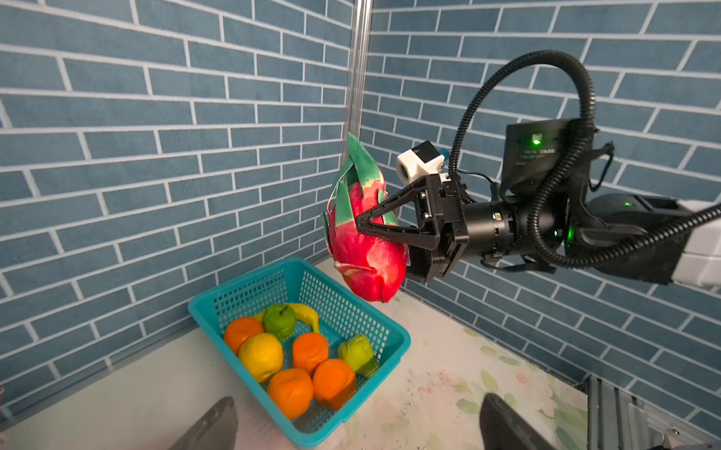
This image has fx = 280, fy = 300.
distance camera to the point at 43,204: 14.8 in
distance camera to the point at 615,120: 19.6 in
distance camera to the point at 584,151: 9.9 in
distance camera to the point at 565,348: 24.8 in
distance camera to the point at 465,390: 21.2 in
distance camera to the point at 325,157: 31.3 in
